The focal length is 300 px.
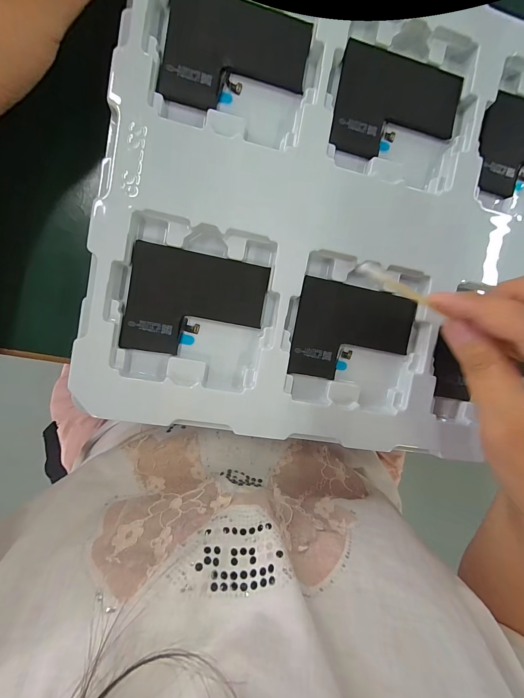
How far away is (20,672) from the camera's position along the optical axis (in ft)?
0.356

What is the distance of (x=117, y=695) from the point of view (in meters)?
0.107

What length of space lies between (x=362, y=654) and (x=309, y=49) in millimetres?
304

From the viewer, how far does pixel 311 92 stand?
174 mm

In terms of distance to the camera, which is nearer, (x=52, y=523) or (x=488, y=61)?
(x=52, y=523)

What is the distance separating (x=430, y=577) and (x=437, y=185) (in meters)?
0.228

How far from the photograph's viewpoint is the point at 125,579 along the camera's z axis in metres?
0.133

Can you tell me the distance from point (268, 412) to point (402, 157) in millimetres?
180

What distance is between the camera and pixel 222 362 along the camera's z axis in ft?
0.613

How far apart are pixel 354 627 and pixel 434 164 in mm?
260

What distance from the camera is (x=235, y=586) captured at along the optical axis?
14.2 centimetres

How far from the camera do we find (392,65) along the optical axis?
0.600 feet

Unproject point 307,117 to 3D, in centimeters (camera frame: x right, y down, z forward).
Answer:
(2.6, -13.0, 17.1)

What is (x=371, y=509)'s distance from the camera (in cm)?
19.8

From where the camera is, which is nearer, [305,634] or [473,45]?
[305,634]

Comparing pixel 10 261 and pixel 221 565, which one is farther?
pixel 10 261

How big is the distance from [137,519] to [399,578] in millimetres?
141

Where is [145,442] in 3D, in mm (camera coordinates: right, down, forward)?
(-84, 67, 217)

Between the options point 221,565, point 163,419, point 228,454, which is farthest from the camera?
point 228,454

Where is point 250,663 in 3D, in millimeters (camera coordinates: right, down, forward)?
(-4, 116, 112)

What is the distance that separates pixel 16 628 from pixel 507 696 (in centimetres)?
20.1

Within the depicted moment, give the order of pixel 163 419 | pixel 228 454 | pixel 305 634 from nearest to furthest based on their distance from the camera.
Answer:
1. pixel 305 634
2. pixel 163 419
3. pixel 228 454

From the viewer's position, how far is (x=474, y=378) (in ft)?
0.499
